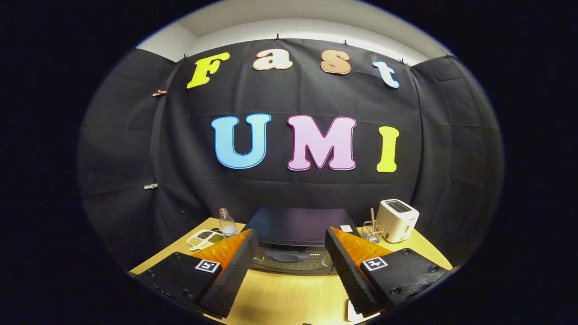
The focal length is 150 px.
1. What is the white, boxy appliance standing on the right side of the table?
It appears to be a toaster.
2. What's the range from the camera to the point at (x=371, y=132)? Roughly is fine.
30 inches
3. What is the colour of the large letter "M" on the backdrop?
The letter "M" is pink.
4. Estimate depth: the point at (x=295, y=240). Roughly is fine.
13 inches
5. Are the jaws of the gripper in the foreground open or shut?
The jaws of the gripper are open.
6. Answer this for the image: the spot at (x=295, y=239) closer to the camera than the point at (x=245, y=172)?
yes
